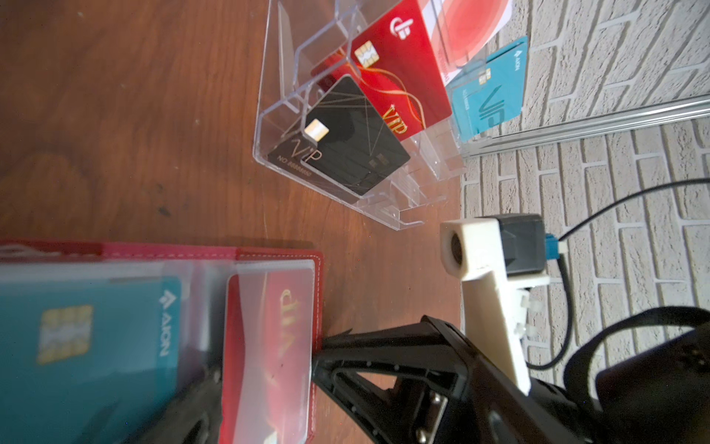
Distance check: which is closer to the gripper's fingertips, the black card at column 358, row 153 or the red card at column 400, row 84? black card
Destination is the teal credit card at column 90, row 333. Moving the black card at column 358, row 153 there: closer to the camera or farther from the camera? closer
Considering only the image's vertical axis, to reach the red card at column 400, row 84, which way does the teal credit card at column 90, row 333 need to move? up
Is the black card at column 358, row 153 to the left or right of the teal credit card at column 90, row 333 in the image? right
